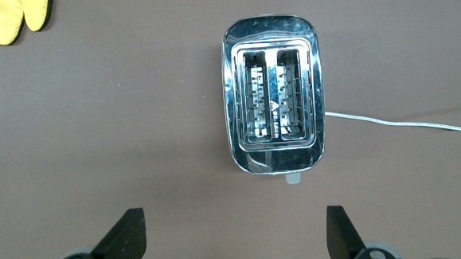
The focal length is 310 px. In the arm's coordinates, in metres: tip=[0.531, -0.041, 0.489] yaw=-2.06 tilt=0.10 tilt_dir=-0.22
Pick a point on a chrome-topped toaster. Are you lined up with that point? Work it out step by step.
Chrome-topped toaster: pixel (274, 95)
Where the gripper would land: (253, 132)
Error right in the picture ≈ 0.032 m
Error up in the picture ≈ 0.060 m
Picture right, in the arm's axes = (cos(yaw), sin(yaw)) = (cos(-2.06), sin(-2.06)) = (-0.470, -0.883)
Picture up, in the arm's axes = (-sin(yaw), cos(yaw)) = (0.883, -0.470)
Move = error right × picture right + error up × picture up = 0.032 × (-0.470, -0.883) + 0.060 × (0.883, -0.470) = (0.038, -0.056) m
New position = tip + move = (0.531, -0.041) + (0.038, -0.056) = (0.569, -0.097) m
Length of the move = √(0.038² + (-0.056)²) = 0.068 m
Lined up (within 0.02 m)? 0.068 ≥ 0.02, so no
